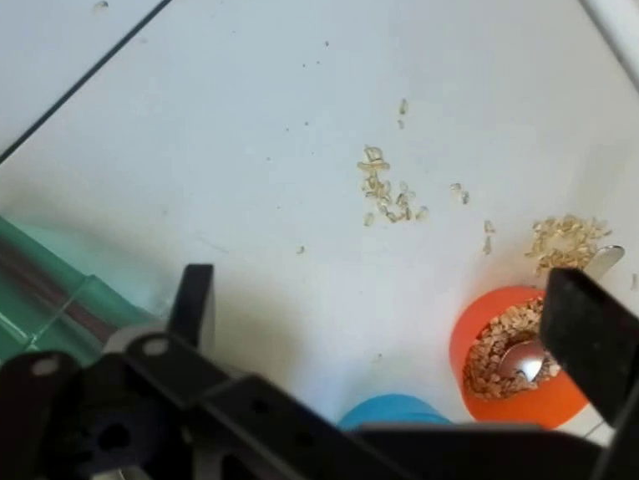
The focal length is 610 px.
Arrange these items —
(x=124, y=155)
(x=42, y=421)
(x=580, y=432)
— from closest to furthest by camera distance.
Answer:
(x=42, y=421) < (x=124, y=155) < (x=580, y=432)

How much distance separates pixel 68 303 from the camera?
0.374m

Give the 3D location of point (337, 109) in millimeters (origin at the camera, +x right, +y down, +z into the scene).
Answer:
(13, -94, 440)

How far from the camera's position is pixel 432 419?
508 mm

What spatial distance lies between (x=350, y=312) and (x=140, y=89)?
230 mm

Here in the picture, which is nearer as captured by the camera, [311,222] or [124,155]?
[124,155]

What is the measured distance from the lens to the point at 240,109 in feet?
1.398

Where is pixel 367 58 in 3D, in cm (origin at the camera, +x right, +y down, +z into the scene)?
(3.4, -12.8, 43.6)

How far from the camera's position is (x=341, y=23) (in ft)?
1.395

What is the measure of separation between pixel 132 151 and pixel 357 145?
162 millimetres

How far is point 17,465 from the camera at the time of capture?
0.270 ft

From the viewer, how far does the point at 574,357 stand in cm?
15.1

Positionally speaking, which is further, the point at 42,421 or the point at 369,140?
the point at 369,140

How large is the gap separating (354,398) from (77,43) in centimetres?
34.3

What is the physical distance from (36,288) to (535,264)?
37.5 centimetres

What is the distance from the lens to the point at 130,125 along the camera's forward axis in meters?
0.414

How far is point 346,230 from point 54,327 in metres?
0.217

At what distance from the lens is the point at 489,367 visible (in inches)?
20.53

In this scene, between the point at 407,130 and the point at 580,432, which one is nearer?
the point at 407,130

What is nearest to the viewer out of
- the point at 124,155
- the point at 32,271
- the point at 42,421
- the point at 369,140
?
the point at 42,421

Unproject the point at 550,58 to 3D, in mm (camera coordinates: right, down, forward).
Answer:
(170, -134, 469)

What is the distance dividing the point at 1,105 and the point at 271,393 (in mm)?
380

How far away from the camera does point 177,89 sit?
1.358 feet
